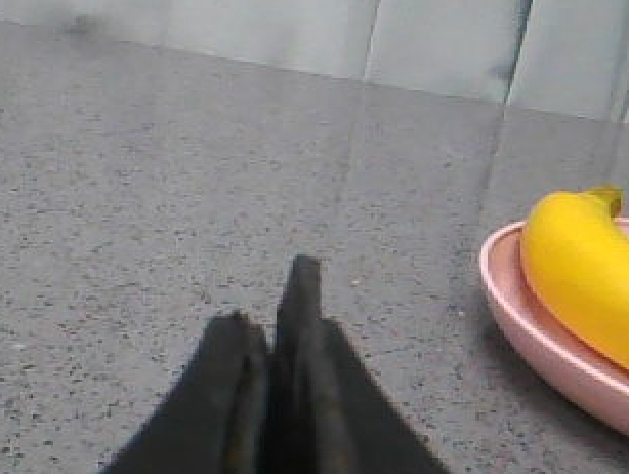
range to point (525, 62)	31 inches
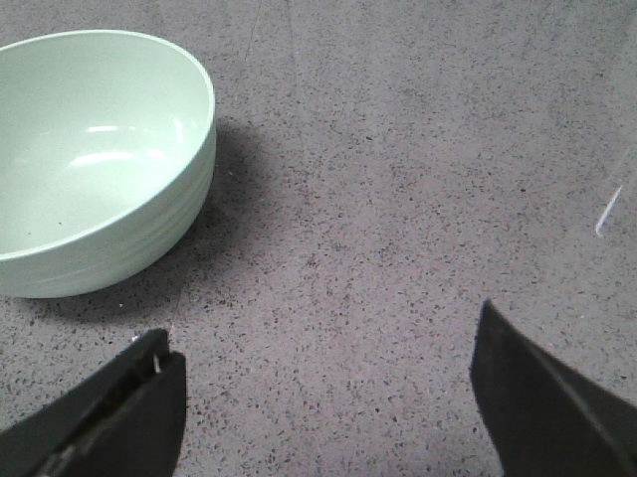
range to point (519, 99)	17 inches
